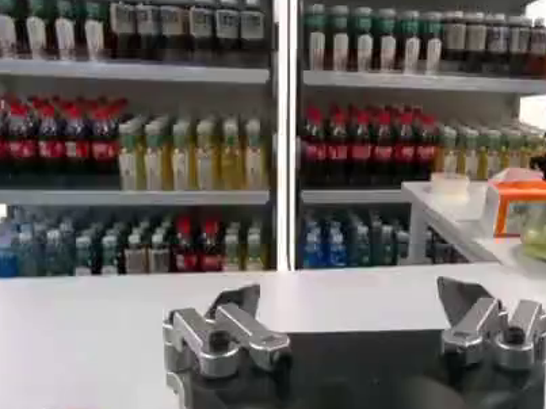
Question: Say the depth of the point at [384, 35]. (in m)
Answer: The point at [384, 35] sits about 1.313 metres away.

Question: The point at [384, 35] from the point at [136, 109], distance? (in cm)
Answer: Straight line: 89.8 centimetres.

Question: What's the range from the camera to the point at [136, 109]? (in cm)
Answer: It's about 166.1 centimetres away.

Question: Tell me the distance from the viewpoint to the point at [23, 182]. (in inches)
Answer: It's 54.8 inches away.

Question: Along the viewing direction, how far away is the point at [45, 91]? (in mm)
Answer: Somewhere near 1638 millimetres.

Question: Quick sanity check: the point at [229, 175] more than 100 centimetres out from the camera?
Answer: yes

